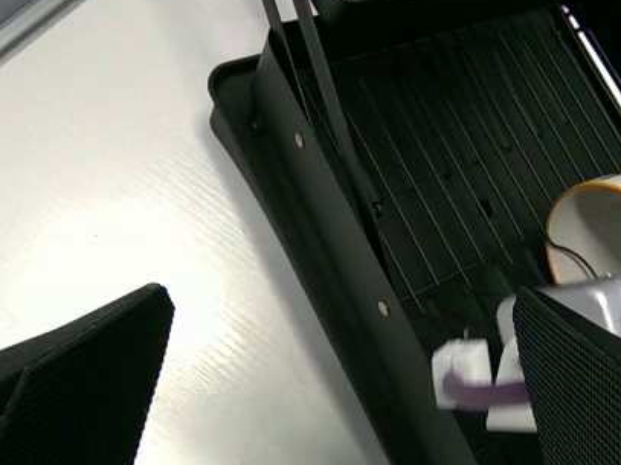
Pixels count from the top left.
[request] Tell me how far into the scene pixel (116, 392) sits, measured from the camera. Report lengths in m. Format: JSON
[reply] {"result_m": 0.121}
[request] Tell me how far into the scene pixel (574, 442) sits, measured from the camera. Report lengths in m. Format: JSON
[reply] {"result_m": 0.104}
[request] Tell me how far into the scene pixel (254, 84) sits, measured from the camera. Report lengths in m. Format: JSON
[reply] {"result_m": 0.340}
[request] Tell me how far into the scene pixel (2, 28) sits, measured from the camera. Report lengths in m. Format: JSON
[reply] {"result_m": 0.382}
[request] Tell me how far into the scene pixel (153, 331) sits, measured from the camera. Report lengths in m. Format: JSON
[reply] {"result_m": 0.140}
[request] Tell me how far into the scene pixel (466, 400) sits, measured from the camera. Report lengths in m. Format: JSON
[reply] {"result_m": 0.208}
